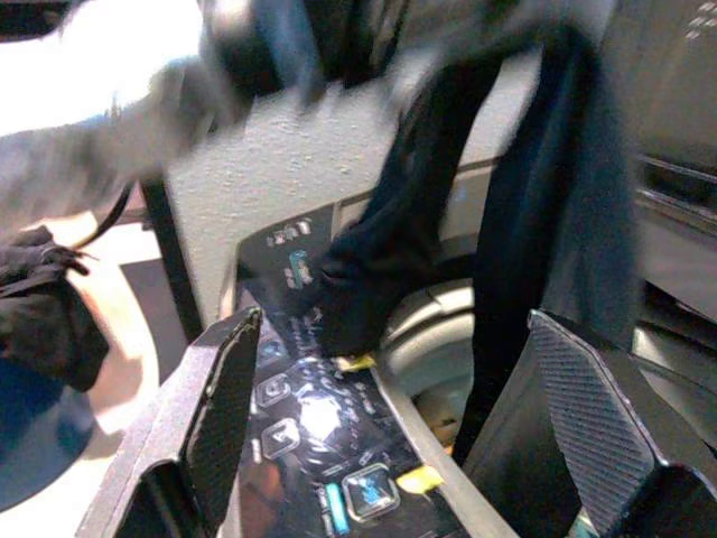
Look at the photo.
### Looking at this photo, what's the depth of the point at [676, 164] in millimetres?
That's 388 mm.

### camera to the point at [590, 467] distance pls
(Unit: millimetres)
That's 84 mm.

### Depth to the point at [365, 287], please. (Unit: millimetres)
That's 267 mm.

